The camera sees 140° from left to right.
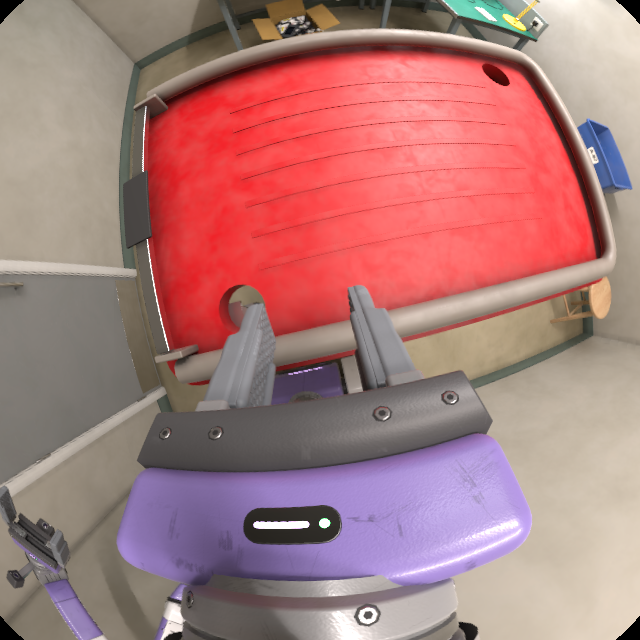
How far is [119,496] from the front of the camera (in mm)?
856

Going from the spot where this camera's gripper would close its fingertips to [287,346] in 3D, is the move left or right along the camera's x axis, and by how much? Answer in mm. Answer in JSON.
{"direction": "left", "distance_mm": 25}

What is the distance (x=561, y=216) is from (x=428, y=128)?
235 millimetres

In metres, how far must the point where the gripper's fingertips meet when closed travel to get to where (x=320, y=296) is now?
0.123

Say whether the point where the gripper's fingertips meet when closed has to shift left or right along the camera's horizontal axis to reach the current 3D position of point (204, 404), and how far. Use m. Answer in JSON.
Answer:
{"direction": "left", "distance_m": 0.034}

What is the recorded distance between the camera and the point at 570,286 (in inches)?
8.98

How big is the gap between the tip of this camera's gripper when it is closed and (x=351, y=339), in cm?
9.8

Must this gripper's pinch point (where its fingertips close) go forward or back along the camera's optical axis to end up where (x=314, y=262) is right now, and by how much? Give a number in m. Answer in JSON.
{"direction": "forward", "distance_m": 0.117}

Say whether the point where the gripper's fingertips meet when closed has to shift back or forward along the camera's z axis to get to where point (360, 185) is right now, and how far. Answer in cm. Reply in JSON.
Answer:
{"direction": "forward", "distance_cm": 10.7}

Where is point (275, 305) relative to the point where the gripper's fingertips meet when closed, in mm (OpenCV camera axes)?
(-41, -13, 124)

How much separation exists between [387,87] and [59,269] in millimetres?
1513

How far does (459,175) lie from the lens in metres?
0.252

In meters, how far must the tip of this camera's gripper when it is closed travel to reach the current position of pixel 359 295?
0.035

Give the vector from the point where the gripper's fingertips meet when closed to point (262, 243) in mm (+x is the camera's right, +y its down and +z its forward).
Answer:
(-56, -80, 117)

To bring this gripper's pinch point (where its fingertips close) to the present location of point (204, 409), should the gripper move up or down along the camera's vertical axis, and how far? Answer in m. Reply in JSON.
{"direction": "down", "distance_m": 0.033}

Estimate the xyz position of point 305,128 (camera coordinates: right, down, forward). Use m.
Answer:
(-0.017, -0.227, 0.254)

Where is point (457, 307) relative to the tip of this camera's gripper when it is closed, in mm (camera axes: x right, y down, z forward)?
(142, -10, 82)

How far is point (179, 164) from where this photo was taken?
264mm

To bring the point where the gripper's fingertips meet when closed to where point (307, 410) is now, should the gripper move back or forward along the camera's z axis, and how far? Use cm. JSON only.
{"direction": "back", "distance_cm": 8.9}

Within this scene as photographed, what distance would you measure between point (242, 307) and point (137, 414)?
4.874 feet
